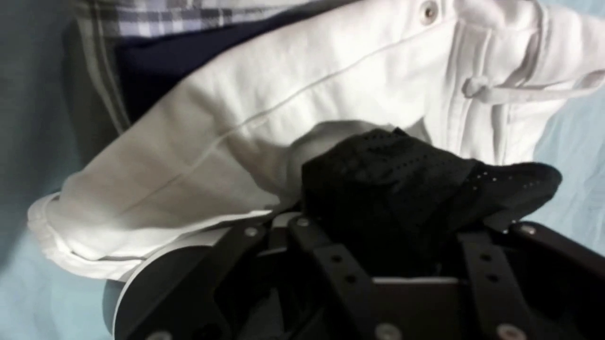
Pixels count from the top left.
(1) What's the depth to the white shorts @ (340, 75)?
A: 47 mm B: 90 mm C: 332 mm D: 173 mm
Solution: D
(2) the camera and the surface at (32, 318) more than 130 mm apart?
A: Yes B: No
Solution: A
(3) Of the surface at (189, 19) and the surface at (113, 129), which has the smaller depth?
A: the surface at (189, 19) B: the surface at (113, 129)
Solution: A
